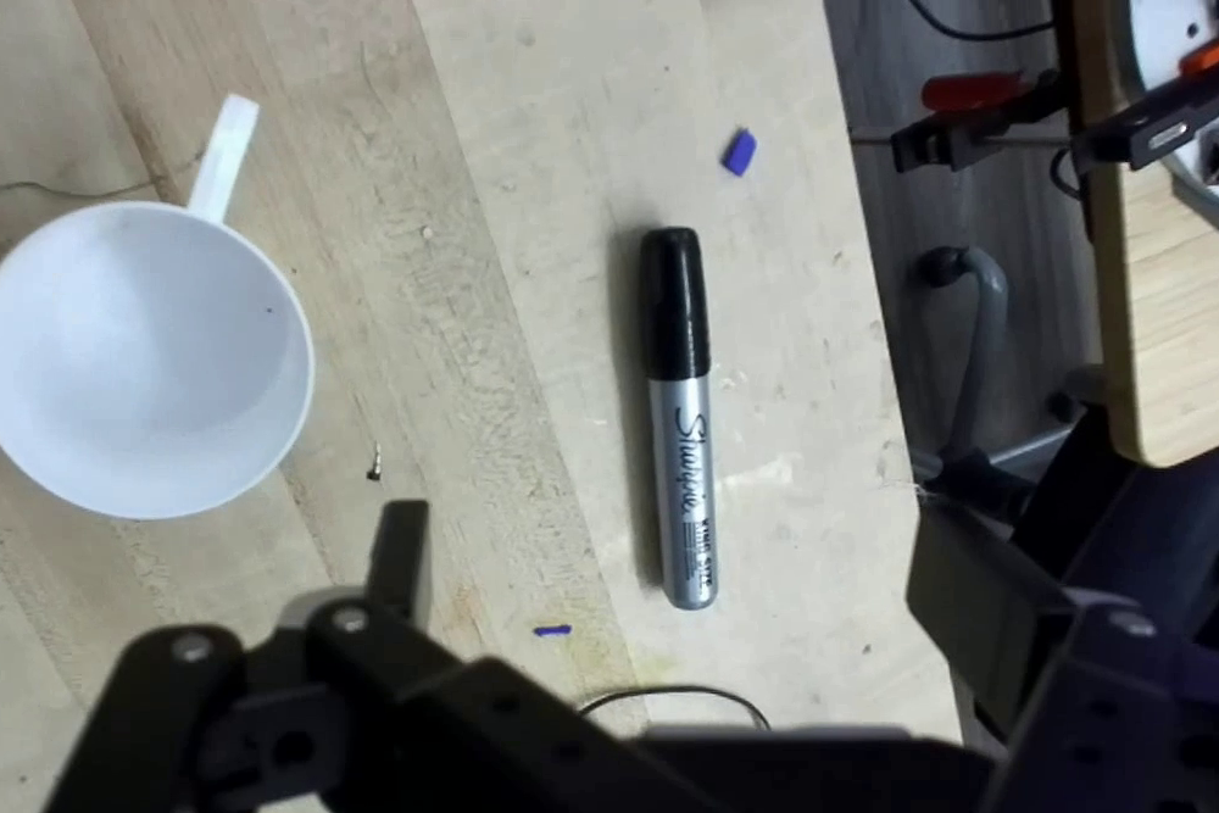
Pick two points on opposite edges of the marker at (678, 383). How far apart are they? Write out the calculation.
Real size ≈ 13.8 cm
Endpoints: (667, 228), (696, 608)
Size in pixels = sqrt((696 - 667)^2 + (608 - 228)^2) = 381 px
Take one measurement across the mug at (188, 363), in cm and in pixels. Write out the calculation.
Real size ≈ 7.2 cm
Endpoints: (82, 208), (266, 475)
Size in pixels = sqrt((266 - 82)^2 + (475 - 208)^2) = 324 px
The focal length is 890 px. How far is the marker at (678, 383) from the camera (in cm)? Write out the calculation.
Distance from the camera = focal length * real size / size in pixels = 890 * 13.8 / 381 = 32.2 cm
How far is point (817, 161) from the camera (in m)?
0.318
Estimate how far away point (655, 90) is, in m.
0.297
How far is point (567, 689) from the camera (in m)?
0.349
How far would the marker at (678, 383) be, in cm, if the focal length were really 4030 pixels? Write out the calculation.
Distance from the camera = focal length * real size / size in pixels = 4030 * 13.8 / 381 = 146.0 cm
